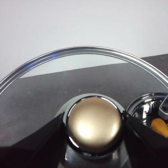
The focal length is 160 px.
Input: Depth to the lid seen at column 84, row 52, please.
Output: 212 mm
Input: Depth to the point at column 113, row 159, please.
Output: 116 mm
Input: Depth to the point at column 28, row 94, please.
Output: 784 mm
Input: Depth to the point at column 19, row 75, please.
Output: 193 mm
Input: Depth to the point at column 26, row 64, please.
Output: 192 mm
Input: Depth to the point at column 52, row 110, please.
Output: 675 mm
